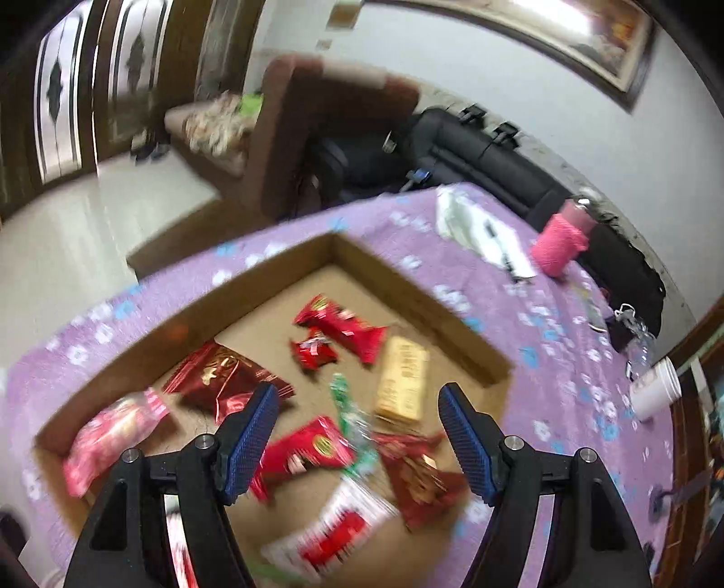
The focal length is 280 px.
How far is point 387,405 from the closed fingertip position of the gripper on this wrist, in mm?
64

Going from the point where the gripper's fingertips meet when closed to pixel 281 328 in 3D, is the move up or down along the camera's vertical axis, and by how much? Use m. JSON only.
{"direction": "up", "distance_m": 0.024}

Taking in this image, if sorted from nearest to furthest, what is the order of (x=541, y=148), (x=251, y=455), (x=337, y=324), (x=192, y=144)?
(x=251, y=455)
(x=337, y=324)
(x=541, y=148)
(x=192, y=144)

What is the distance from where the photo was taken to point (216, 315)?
0.177 metres

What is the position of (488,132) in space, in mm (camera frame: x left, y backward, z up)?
(-748, -1226, 1033)

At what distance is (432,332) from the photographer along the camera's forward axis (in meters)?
0.240

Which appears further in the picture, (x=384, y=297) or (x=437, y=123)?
(x=437, y=123)

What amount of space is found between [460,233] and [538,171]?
47.51 inches

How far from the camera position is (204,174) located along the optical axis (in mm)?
1505

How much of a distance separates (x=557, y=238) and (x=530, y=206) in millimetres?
973

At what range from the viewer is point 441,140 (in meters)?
1.232

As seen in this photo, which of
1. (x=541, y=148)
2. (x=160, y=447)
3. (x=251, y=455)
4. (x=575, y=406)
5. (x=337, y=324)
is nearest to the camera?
(x=251, y=455)

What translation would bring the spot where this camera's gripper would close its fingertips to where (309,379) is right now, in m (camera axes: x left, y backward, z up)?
(0.035, -0.058, -0.010)

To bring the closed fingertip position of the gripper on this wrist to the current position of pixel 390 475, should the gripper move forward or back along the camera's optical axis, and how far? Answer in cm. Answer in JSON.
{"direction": "forward", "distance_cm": 2.5}

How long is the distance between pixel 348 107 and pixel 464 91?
771 millimetres

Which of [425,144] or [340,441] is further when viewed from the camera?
[425,144]

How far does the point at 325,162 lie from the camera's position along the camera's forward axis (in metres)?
1.111

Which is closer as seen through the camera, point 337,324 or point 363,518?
point 363,518

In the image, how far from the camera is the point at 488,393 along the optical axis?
220 mm

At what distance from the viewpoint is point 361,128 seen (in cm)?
125.1

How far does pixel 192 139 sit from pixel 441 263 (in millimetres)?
1823

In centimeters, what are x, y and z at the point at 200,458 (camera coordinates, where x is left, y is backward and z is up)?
(4.5, -6.2, -4.2)

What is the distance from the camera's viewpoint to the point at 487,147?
112.7cm

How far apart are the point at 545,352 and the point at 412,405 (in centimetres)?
22.4

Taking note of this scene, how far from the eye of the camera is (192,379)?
0.456 ft

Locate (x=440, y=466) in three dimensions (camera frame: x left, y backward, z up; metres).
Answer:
(-0.060, -0.176, -0.114)

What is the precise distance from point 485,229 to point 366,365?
36.7 cm
